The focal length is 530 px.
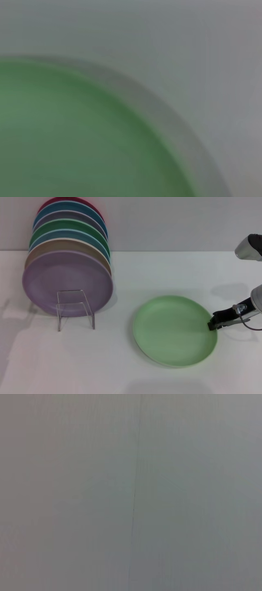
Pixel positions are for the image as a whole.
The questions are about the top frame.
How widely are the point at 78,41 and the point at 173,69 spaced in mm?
47

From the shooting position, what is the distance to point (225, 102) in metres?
0.223

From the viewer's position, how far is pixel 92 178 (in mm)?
223

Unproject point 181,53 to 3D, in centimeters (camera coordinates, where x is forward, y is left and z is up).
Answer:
(23.3, -2.2, 2.0)

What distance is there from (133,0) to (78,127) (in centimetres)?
6.5

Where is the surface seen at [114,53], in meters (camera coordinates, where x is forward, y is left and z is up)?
(0.239, 0.007, 0.021)

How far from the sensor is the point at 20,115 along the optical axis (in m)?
0.237

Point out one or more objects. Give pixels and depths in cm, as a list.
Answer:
- plate [17, 194]: 22.8 cm

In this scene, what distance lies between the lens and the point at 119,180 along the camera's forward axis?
220 millimetres

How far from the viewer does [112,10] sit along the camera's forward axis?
0.246 m

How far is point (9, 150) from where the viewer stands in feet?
0.768

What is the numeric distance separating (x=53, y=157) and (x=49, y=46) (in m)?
0.054

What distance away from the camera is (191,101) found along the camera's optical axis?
0.226 m

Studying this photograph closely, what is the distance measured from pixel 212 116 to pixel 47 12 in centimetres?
9.3

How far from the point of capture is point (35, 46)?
0.249 metres
